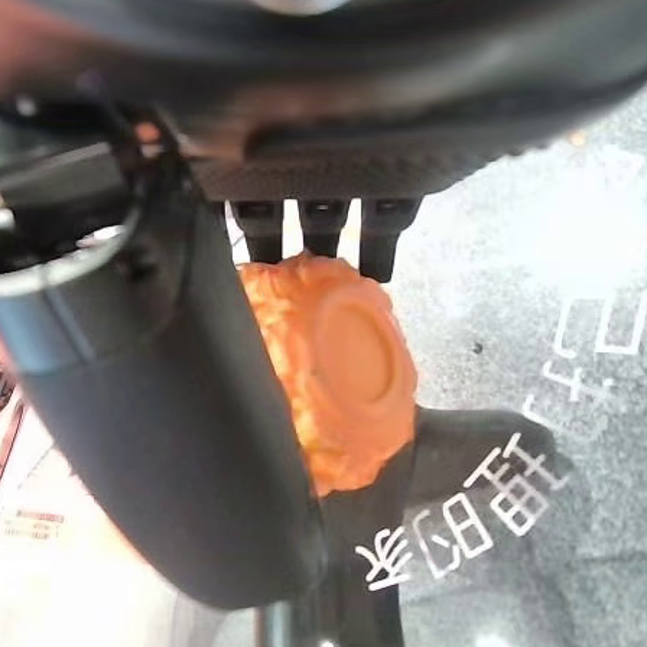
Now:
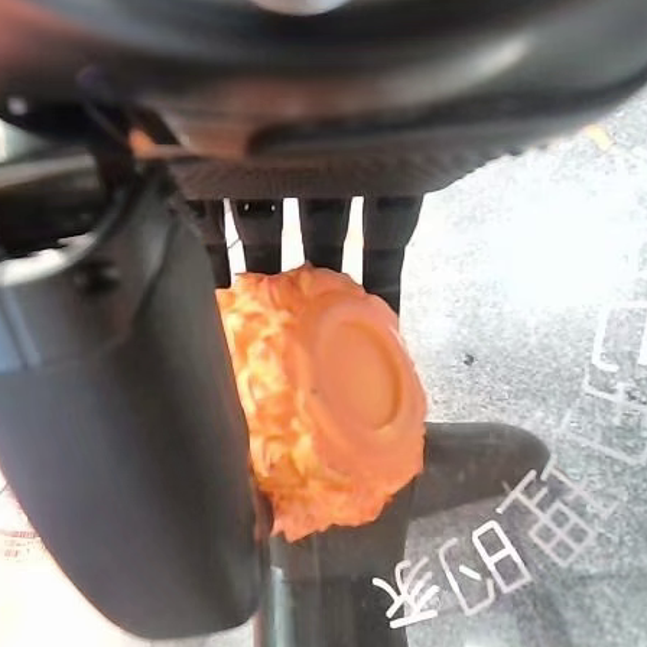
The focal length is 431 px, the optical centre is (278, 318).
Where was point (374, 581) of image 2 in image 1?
[357, 549]
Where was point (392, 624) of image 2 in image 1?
[370, 587]
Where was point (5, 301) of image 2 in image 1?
moved
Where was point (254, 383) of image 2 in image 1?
hidden
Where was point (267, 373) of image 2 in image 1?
hidden
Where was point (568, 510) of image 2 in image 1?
[525, 483]
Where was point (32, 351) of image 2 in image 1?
moved
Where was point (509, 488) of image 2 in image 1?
[475, 464]
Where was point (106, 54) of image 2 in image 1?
on the gripper
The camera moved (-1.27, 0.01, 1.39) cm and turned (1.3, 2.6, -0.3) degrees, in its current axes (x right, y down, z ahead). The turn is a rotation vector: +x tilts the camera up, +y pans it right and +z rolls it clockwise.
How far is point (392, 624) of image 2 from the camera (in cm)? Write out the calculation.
Match in image 1: (370, 587)
Lens distortion: small
Corrected for the turn = (370, 587) rotated by (-1.3, -2.6, 0.3) degrees = (349, 599)
Parallax in x = 349 - 392 = -43 px
Pixels from centre = 349 - 278 = 71 px
Depth = (focal length * move right - pixels from centre * move ahead) / parallax = (431 * (-1.27) - 71 * 1.39) / (-43) = (-547.37 - 98.69) / (-43) = -646.06 / (-43) = 15.0 cm
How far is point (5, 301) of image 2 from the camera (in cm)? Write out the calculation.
Match in image 1: it moved, so can't triangulate
Estimated depth ~ 4.4 cm
